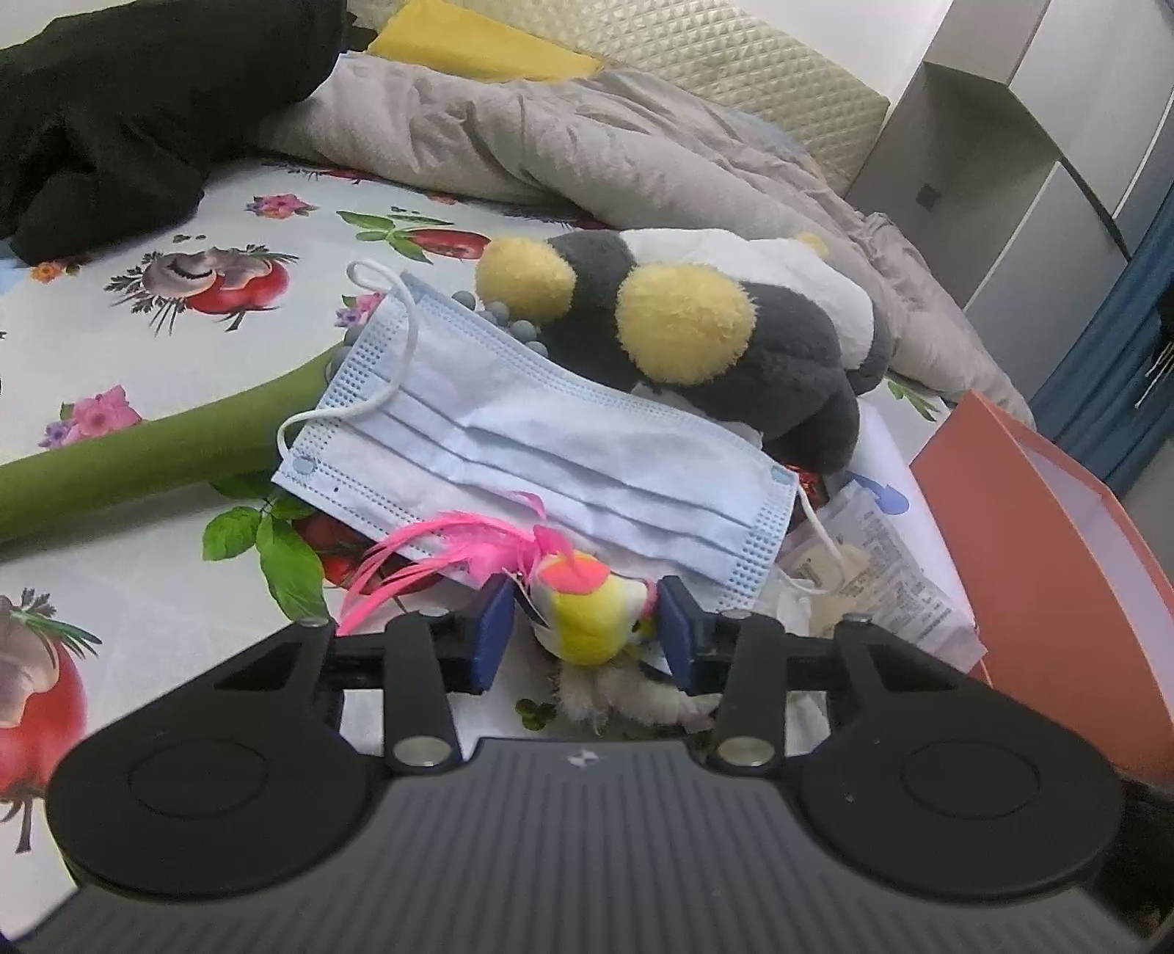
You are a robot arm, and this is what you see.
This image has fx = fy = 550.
The pale blue face mask is the target; the vertical direction the small yellow toy bird needs to travel in the image is up.
the grey-and-white penguin plush is the destination; in depth from the camera, the small yellow toy bird goes farther
For the grey-and-white penguin plush versus the small yellow toy bird in the camera frame, the vertical direction is up.
